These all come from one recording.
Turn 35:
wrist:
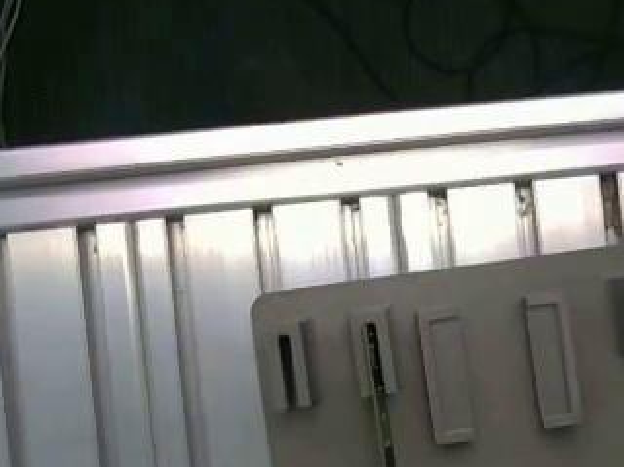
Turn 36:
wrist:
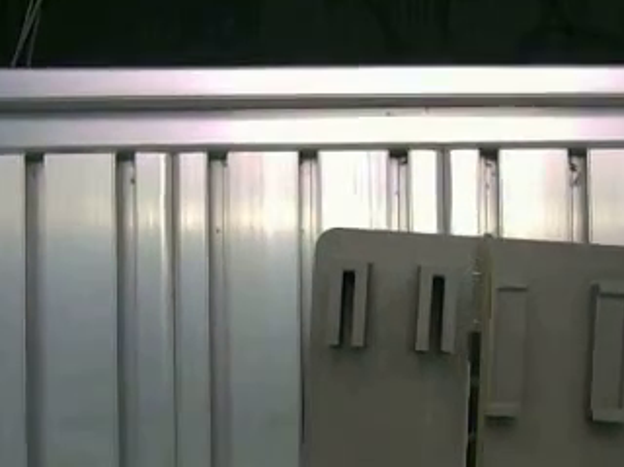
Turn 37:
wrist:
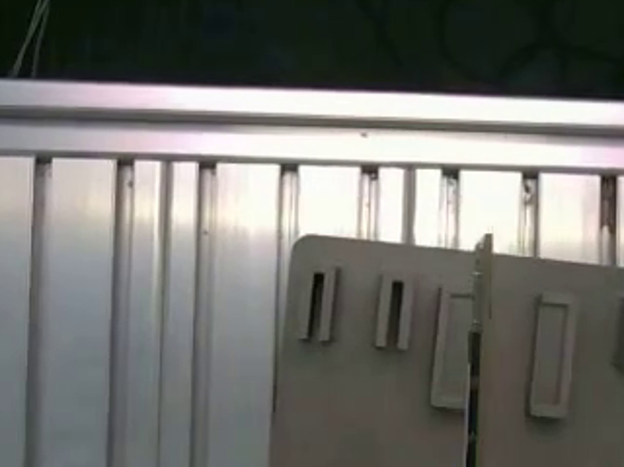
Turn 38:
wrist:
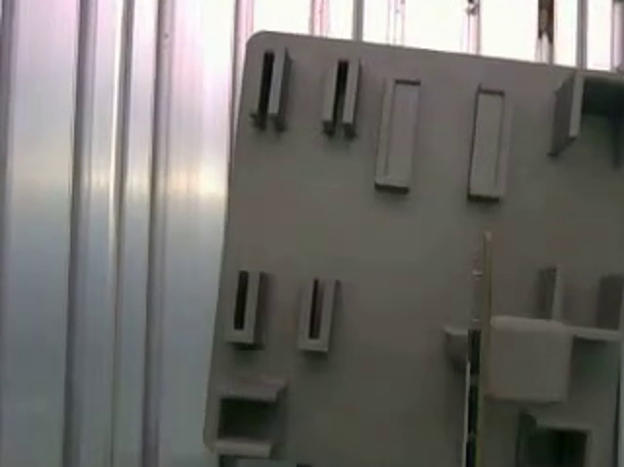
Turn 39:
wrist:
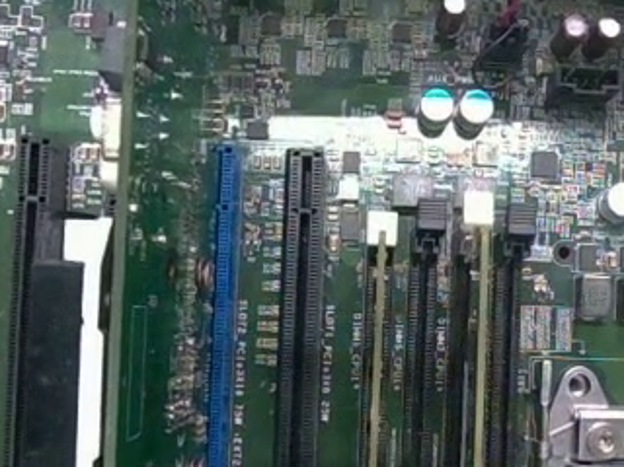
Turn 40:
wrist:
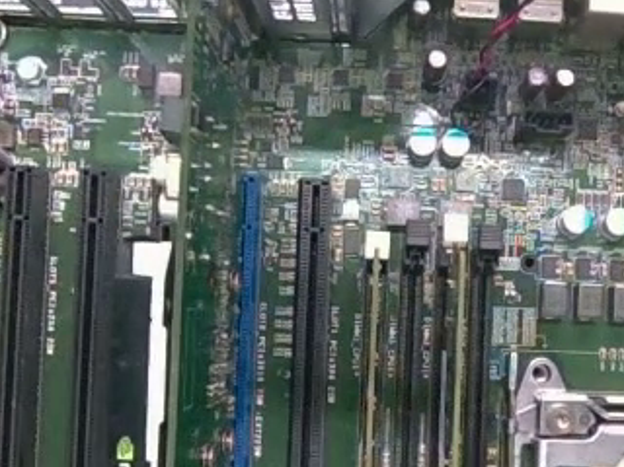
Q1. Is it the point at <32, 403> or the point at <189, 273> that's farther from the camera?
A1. the point at <32, 403>

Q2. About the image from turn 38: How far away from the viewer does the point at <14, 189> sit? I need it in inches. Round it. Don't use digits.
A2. seventeen inches

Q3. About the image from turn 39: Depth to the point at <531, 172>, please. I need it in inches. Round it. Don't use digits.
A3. seven inches

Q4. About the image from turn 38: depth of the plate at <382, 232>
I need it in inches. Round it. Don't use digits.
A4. fifteen inches

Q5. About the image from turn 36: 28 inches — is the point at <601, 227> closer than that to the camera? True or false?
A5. true

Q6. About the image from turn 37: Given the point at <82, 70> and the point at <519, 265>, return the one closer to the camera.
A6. the point at <519, 265>

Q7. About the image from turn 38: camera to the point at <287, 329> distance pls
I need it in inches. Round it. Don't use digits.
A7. fifteen inches

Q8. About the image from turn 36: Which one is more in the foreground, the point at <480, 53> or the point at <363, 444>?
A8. the point at <363, 444>

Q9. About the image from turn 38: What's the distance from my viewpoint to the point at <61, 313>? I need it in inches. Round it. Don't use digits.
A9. sixteen inches

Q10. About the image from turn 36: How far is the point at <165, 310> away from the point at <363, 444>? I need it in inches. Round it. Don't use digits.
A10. four inches

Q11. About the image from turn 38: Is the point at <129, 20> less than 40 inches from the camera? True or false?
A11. true

